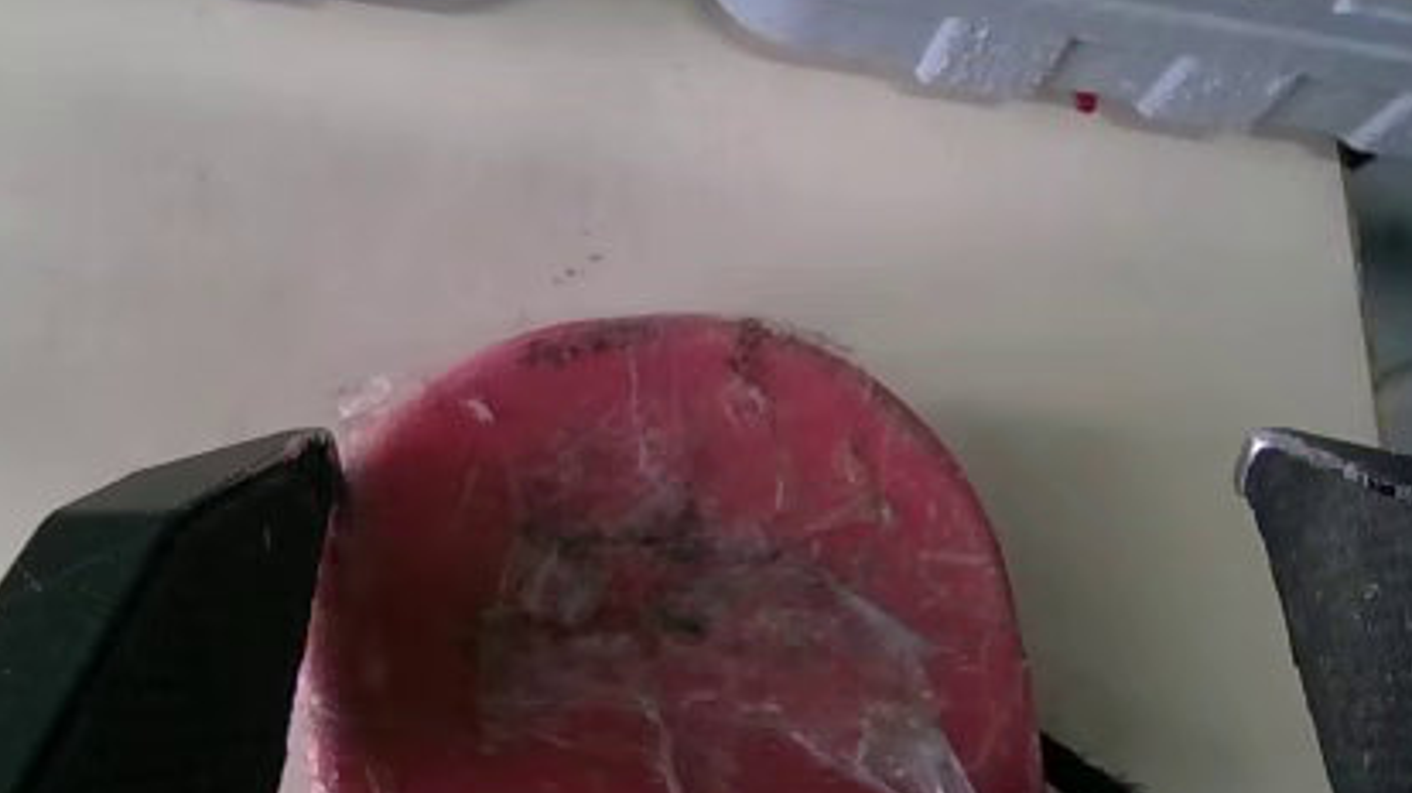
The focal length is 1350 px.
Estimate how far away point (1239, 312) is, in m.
0.140
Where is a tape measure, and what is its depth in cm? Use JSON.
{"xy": [668, 678], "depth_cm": 9.9}
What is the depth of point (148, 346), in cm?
11.9
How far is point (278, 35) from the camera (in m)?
0.134
